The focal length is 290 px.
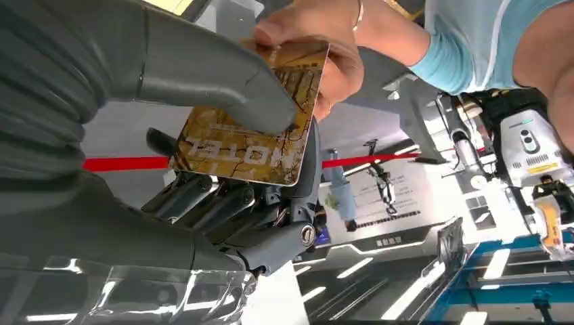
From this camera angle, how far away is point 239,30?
1.457 metres

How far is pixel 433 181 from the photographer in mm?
6495

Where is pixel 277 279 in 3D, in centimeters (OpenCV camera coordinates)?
(-11.6, 138.7, 353.8)

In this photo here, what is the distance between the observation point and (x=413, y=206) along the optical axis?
6653mm

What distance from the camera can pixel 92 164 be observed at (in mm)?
955

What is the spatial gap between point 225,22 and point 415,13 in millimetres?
1291

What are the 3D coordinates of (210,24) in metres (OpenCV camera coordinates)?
(-0.407, -0.737, 1.532)

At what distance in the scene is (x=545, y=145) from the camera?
143.2cm

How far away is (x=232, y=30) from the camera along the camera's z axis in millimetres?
1439

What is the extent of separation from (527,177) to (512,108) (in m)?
0.362

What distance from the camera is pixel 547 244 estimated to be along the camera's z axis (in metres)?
1.355

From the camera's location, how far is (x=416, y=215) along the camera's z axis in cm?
660.1
